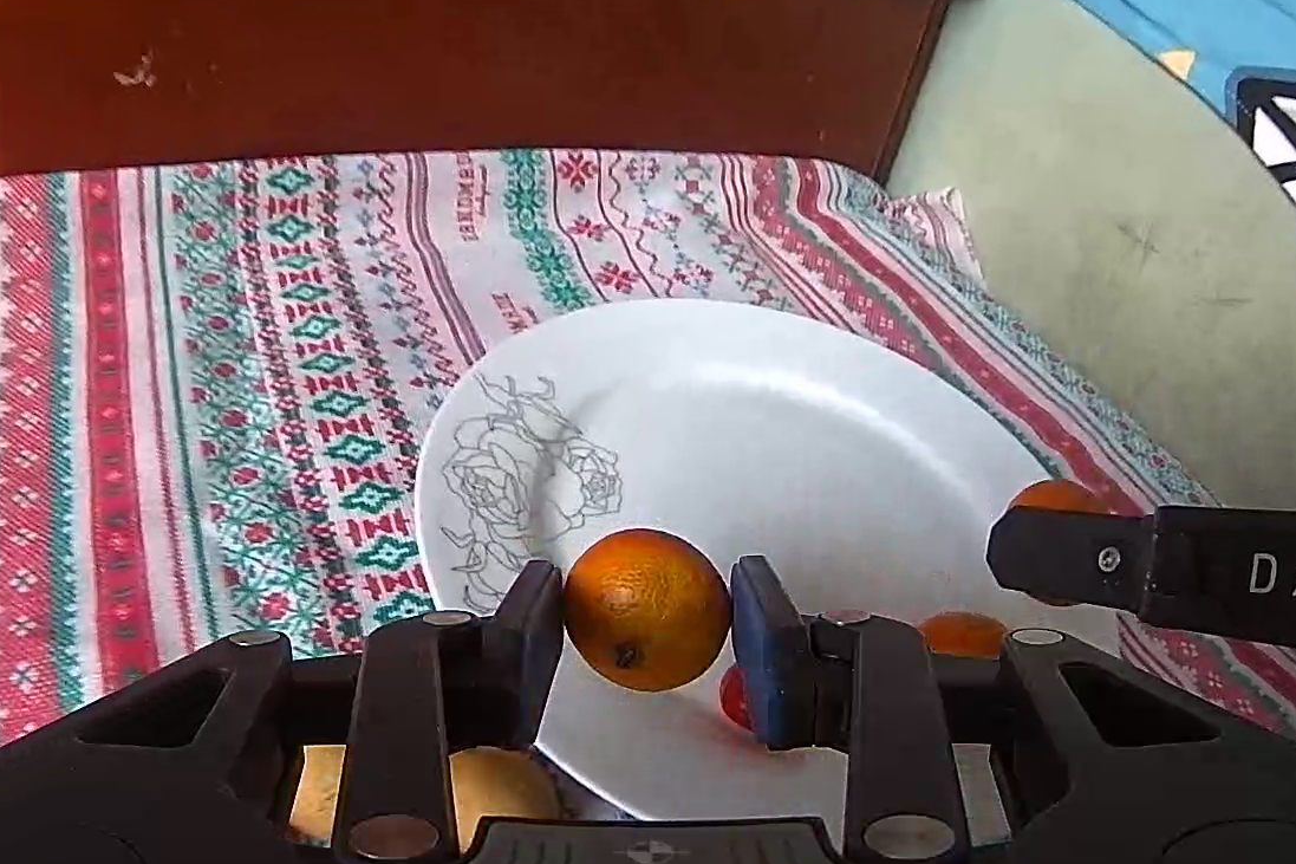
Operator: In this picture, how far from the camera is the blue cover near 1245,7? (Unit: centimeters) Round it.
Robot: I'd estimate 29 centimeters.
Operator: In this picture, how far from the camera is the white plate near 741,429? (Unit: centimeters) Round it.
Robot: I'd estimate 28 centimeters.
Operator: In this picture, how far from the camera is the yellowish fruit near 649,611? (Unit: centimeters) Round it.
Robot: I'd estimate 14 centimeters.
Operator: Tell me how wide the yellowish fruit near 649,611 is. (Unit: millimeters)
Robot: Probably around 29 millimeters.
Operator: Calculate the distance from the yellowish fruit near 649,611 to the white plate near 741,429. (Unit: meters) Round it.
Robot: About 0.14 meters, straight-line.
